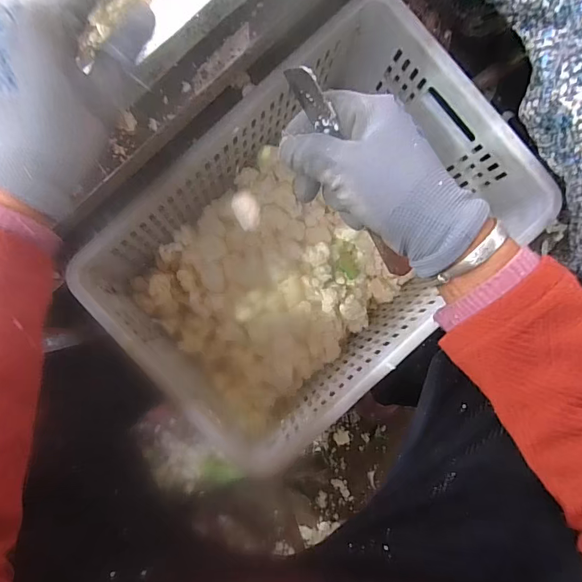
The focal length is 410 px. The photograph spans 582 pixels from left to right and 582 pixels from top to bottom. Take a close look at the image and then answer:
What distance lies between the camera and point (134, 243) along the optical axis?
54.5cm

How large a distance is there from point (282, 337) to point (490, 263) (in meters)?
0.398

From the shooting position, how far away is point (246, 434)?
0.617 meters

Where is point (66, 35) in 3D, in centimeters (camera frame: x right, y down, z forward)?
(-11.3, -12.6, 20.8)

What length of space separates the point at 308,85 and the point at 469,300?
0.528ft

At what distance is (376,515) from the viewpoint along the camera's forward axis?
1.153 feet

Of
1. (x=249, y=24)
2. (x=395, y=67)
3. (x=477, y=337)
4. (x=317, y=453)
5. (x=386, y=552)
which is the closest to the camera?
(x=477, y=337)

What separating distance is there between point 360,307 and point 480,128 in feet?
0.888

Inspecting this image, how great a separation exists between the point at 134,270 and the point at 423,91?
0.479 m

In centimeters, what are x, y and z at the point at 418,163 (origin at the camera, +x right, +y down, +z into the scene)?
(6.9, -6.9, 24.2)

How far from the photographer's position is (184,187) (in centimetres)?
53.2

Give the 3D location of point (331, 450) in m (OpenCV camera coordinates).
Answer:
(0.073, 0.301, 0.747)

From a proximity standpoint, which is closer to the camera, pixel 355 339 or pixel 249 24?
pixel 249 24

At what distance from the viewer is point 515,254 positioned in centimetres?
24.2

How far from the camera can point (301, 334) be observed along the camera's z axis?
0.623 meters

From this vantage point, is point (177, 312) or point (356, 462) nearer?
point (177, 312)

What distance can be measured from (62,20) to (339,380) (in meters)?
0.465

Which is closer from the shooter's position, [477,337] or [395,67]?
[477,337]

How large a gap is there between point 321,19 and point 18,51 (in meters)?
0.388

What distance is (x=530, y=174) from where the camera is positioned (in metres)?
0.535

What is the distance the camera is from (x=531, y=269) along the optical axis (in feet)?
0.784

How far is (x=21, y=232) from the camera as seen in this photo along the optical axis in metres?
0.210

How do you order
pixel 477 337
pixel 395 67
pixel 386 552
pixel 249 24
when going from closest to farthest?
pixel 477 337 < pixel 386 552 < pixel 249 24 < pixel 395 67
